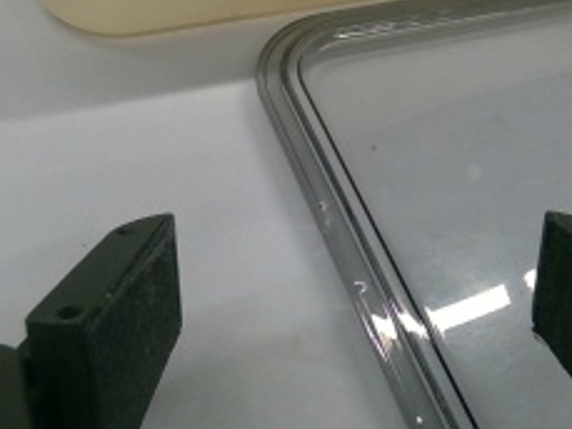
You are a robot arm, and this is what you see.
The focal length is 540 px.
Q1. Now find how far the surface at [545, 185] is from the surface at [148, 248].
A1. Around 115 mm.

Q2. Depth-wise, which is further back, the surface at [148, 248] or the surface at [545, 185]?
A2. The surface at [545, 185] is further away.

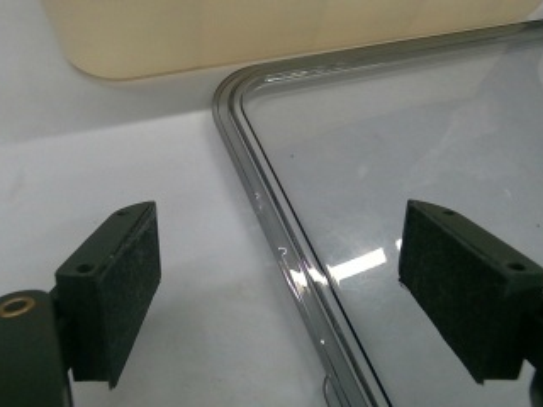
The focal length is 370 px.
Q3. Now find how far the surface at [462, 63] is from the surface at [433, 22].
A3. Around 27 mm.

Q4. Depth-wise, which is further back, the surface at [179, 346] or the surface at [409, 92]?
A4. The surface at [409, 92] is further away.

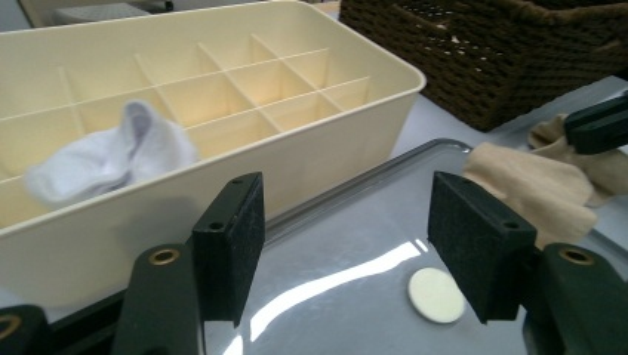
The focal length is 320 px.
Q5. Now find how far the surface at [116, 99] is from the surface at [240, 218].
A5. Around 218 mm.

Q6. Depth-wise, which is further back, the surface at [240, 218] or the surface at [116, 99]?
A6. The surface at [116, 99] is further away.

